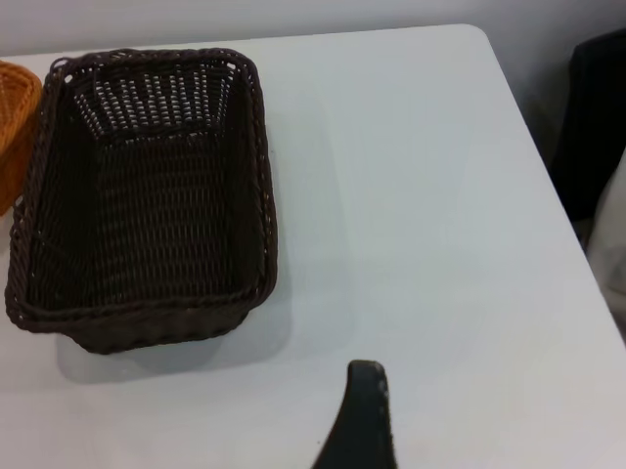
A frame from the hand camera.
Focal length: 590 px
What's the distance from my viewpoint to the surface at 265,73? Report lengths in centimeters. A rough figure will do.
71 cm

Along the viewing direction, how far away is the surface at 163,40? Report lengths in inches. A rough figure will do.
31 in

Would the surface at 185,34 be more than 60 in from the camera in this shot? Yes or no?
No

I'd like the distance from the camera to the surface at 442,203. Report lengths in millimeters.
590 mm

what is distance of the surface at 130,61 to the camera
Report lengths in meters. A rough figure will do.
0.58 m

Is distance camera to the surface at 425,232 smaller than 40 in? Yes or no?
Yes

